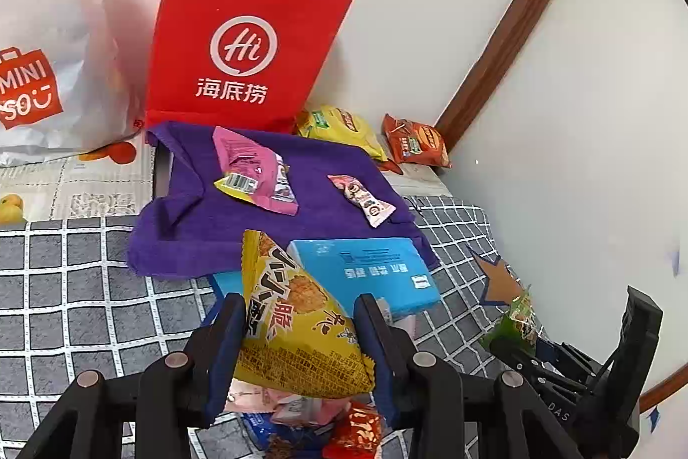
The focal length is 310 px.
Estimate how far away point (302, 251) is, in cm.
27.6
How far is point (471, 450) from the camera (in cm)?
23.6
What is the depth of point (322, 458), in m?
0.20
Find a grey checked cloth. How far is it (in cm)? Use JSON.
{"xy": [48, 305], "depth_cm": 19.6}
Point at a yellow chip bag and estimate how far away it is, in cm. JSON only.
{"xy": [300, 346], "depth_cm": 9.4}
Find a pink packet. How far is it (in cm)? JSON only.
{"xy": [255, 172], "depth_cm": 33.9}
